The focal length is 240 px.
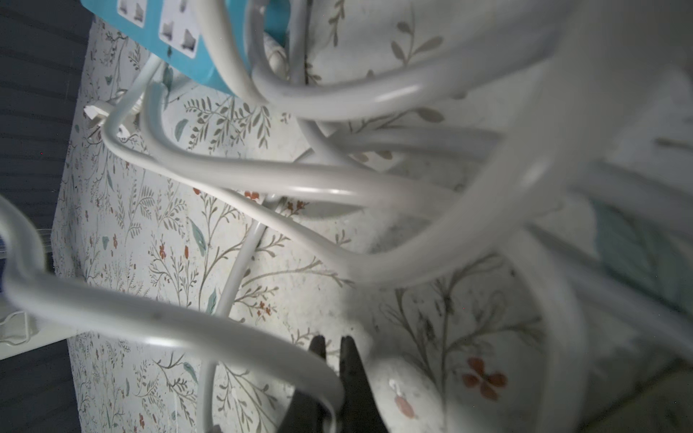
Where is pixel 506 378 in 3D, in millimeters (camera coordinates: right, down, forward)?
(52, 47, 74)

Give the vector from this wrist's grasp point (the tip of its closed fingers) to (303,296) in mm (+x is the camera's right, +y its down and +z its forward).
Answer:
(-17, -12, 26)

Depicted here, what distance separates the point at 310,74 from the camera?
0.110 metres

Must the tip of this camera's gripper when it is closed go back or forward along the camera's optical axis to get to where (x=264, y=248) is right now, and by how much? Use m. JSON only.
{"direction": "forward", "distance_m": 0.041}

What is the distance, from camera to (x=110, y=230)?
1.011 feet

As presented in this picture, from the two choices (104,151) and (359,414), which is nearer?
(359,414)

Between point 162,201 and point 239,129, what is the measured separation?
0.121 m

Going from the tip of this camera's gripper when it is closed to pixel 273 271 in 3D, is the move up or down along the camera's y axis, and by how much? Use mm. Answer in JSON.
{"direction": "up", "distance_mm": 20}

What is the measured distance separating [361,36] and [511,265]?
92 millimetres

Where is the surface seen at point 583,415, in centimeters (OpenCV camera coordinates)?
(6.5, 5.0, 6.4)

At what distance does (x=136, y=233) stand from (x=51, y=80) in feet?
1.104

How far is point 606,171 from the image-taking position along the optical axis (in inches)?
2.26

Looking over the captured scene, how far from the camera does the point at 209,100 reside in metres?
0.159

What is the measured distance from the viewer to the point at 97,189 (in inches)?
13.14

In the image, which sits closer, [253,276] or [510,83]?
[510,83]

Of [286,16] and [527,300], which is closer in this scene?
[527,300]

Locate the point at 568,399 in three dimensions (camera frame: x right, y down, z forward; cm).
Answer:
(6.3, 4.7, 6.6)

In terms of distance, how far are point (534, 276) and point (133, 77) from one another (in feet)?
1.079

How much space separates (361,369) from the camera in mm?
76

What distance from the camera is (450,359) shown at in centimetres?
8.3

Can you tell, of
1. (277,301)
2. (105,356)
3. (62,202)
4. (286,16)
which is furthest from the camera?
(62,202)

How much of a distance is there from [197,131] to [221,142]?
0.106 ft

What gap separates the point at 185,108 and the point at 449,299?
203 mm

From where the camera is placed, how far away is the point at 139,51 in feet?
0.725

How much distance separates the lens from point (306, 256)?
0.118 metres

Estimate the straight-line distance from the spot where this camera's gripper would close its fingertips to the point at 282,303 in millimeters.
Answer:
46

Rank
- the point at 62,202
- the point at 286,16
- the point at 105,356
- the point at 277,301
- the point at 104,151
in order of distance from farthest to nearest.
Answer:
the point at 62,202, the point at 105,356, the point at 104,151, the point at 277,301, the point at 286,16
